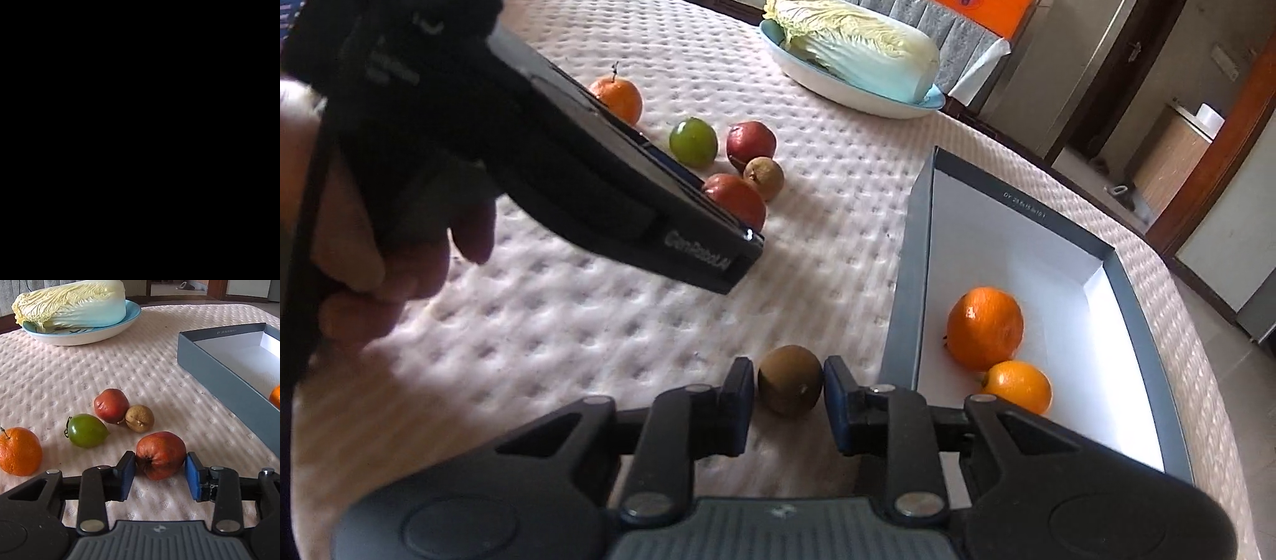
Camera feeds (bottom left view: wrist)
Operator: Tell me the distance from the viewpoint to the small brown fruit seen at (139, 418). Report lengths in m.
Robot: 0.186m
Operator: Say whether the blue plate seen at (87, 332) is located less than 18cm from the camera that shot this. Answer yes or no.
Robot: No
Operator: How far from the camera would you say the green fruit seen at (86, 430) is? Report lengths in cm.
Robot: 17.3cm
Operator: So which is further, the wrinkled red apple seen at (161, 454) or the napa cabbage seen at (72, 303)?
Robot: The napa cabbage
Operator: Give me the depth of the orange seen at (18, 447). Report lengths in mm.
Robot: 150mm
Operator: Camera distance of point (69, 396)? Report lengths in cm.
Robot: 23.3cm
